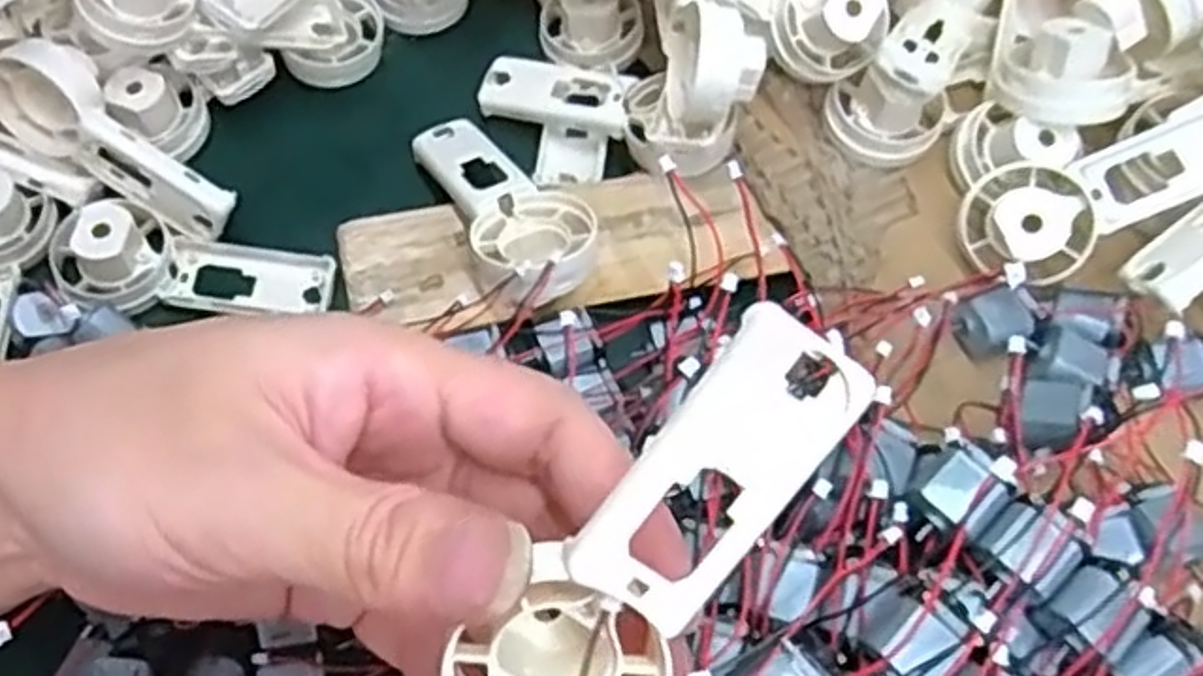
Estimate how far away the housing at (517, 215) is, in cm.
36.2
